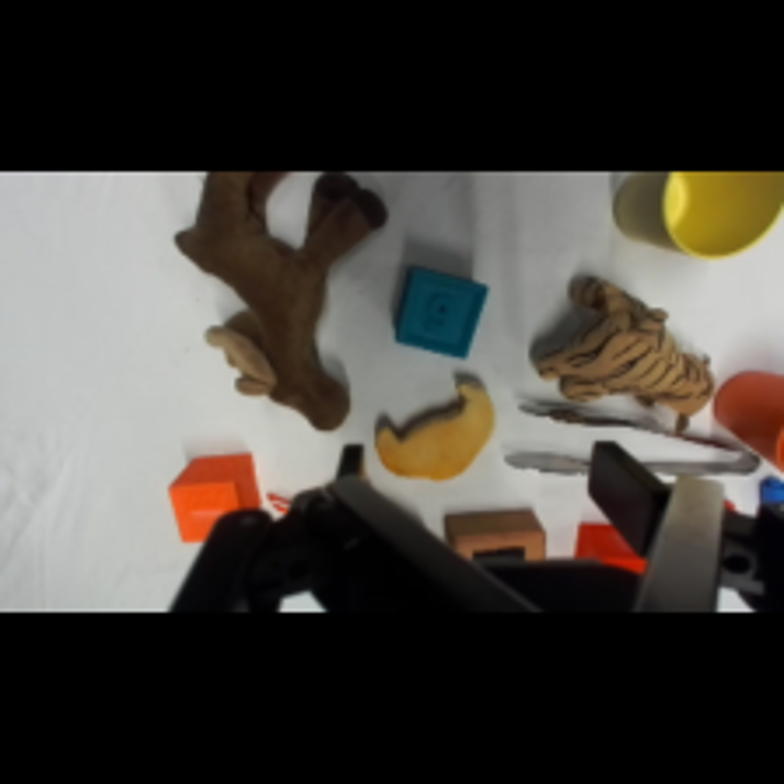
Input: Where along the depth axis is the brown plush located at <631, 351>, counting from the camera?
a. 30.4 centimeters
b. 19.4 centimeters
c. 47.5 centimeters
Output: a
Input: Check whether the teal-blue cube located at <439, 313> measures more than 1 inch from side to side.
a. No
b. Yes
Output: b
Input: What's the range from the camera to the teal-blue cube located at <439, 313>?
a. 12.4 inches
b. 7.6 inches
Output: a
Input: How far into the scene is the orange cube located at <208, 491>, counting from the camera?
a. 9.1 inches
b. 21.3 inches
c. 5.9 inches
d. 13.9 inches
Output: d
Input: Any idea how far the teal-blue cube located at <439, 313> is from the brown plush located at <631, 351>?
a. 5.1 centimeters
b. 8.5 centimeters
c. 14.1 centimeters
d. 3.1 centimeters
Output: c
